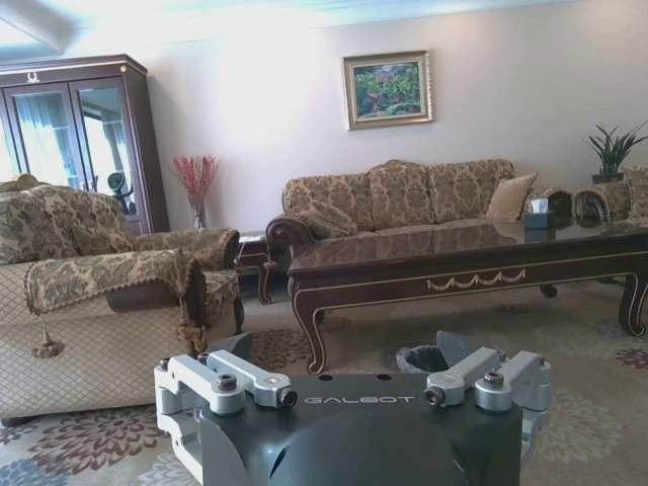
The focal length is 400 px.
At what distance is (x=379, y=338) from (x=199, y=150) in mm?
2524

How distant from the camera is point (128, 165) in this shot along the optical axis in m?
3.326

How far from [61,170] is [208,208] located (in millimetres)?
1233

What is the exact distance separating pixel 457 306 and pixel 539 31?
9.215 feet

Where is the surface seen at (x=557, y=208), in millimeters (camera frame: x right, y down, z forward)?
(1663, -290, 2851)

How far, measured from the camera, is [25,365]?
1.548 metres

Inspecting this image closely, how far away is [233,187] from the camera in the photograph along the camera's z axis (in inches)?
147.65

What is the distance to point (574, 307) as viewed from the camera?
2.330m

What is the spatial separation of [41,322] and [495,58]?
13.002 ft

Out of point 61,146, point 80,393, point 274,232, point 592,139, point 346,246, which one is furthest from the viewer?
point 592,139

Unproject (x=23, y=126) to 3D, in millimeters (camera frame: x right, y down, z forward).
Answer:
(-2495, -1010, 3262)

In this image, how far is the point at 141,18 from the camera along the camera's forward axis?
351.2cm

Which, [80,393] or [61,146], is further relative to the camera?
[61,146]

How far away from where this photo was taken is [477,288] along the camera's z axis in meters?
1.804

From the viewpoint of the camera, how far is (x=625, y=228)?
1906 millimetres

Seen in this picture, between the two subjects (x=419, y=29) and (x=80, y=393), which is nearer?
(x=80, y=393)

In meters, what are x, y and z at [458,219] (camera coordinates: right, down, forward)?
(1.146, -0.253, 3.459)

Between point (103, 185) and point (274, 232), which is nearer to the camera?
point (274, 232)

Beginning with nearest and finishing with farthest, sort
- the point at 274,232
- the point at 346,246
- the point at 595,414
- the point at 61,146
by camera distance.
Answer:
1. the point at 595,414
2. the point at 346,246
3. the point at 274,232
4. the point at 61,146

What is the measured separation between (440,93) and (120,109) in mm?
2793

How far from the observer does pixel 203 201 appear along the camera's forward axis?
3608 millimetres

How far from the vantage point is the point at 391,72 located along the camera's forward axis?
11.901ft

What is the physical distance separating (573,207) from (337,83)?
7.275 feet
